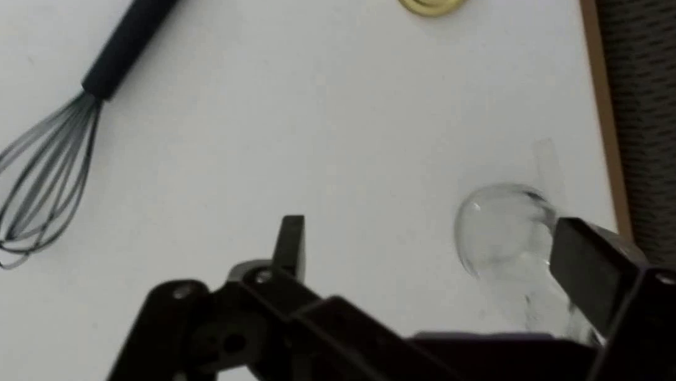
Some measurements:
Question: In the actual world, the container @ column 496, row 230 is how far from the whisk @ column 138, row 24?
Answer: 33.3 centimetres

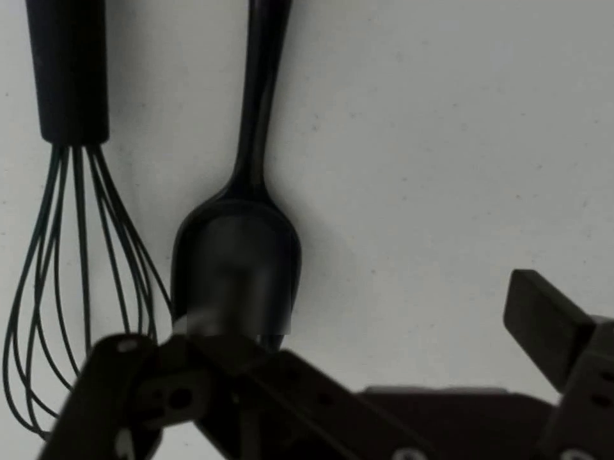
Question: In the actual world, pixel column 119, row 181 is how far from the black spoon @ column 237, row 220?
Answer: 5.2 centimetres

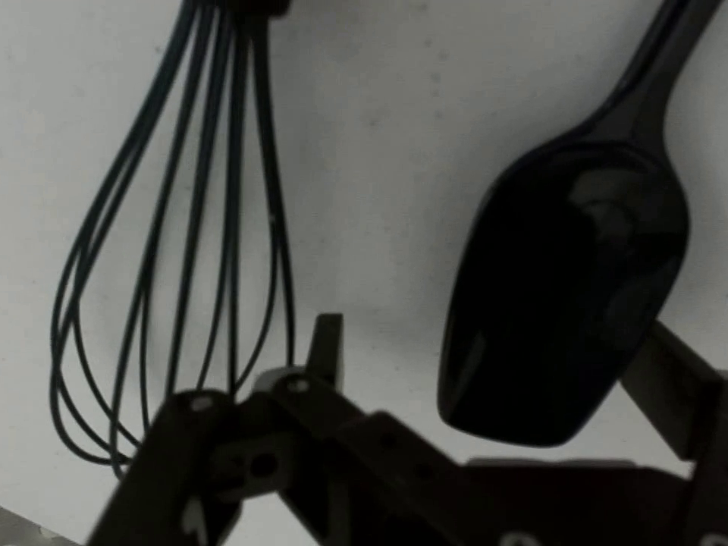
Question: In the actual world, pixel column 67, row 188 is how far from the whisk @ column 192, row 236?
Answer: 3.4 centimetres

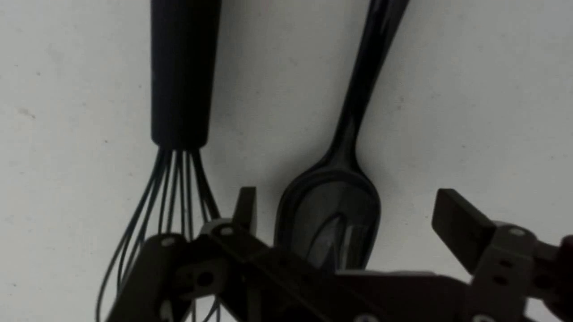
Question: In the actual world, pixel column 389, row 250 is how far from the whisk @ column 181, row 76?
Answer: 15.5 centimetres

